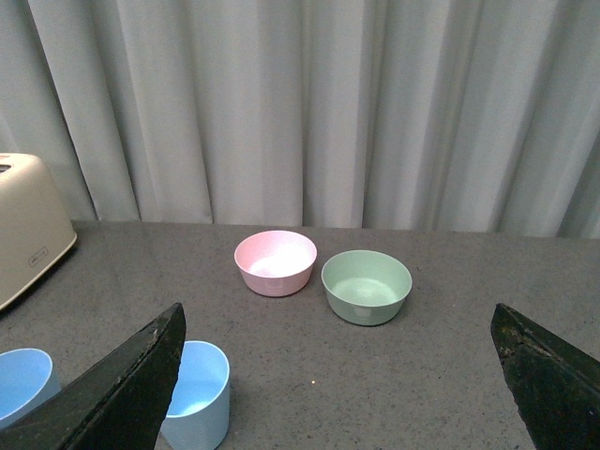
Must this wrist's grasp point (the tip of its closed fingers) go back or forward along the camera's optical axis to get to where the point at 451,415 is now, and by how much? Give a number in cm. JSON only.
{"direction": "forward", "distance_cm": 27.1}

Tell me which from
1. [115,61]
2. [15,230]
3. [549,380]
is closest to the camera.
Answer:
[549,380]

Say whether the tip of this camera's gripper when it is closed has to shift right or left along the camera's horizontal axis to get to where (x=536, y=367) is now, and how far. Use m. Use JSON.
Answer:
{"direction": "right", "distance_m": 0.045}

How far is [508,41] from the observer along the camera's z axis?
1.794ft

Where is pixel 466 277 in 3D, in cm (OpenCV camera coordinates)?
(25.2, 7.4, 56.6)

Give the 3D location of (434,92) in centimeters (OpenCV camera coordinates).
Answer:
(20.8, -21.3, 57.6)

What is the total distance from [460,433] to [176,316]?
0.365 meters

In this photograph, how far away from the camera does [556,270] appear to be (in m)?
0.579

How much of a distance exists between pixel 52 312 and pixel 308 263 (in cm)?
36.2

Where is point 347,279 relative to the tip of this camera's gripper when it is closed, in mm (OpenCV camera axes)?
(60, 51, 446)

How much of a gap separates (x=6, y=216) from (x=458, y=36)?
68.6 centimetres

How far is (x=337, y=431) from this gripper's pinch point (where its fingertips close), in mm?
311

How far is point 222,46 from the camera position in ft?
1.813

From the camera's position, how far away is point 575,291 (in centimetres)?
53.6

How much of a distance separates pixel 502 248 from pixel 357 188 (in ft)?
0.878

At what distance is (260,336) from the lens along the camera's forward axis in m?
0.466

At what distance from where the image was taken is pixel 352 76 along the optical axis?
1.843ft

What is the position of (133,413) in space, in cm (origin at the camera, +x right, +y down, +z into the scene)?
(-3.4, 3.7, 7.5)

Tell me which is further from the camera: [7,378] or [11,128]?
[11,128]

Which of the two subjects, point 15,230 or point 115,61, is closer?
point 15,230

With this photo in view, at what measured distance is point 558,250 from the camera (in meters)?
0.629

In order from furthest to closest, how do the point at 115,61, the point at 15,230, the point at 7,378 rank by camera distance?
the point at 115,61, the point at 15,230, the point at 7,378

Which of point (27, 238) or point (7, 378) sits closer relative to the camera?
point (7, 378)

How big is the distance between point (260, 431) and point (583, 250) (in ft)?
1.991

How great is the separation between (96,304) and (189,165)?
0.270m

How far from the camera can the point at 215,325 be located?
481 millimetres

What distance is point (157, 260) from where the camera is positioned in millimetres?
610
